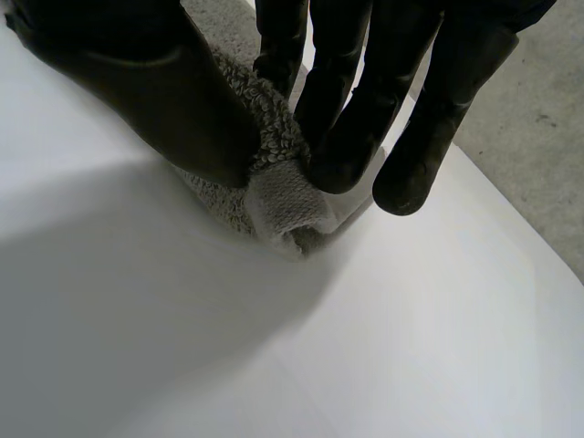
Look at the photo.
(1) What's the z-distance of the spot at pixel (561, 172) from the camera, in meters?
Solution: About 0.512 meters.
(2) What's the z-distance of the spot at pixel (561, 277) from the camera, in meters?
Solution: About 0.464 meters.
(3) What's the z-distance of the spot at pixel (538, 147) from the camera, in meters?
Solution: About 0.518 meters.
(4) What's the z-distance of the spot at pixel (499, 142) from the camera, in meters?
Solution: About 0.542 meters.
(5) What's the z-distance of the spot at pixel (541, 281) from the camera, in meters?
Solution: About 0.385 meters.
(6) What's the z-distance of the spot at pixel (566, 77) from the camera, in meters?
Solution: About 0.479 meters.
